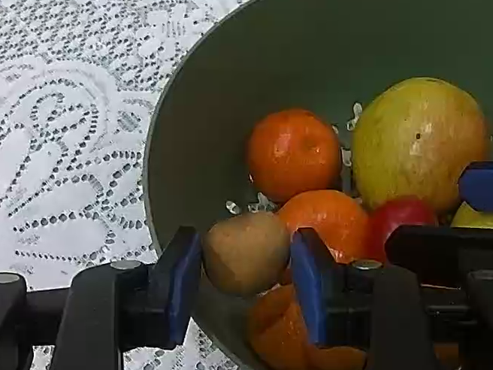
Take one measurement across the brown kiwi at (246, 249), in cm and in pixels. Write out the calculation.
True span ≈ 2.3 cm
Edges: (242, 213), (253, 295)
Span in pixels = √((253 - 242)² + (295 - 213)²) = 83 px
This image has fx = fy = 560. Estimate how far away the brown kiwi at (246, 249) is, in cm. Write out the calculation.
Depth = focal length · true span / span in pixels = 560 · 2.3 / 83 = 15.5 cm
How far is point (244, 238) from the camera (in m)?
0.151
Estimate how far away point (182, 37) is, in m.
0.342
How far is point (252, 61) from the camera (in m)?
0.244
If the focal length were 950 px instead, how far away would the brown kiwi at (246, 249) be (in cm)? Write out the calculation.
Depth = focal length · true span / span in pixels = 950 · 2.3 / 83 = 26.3 cm
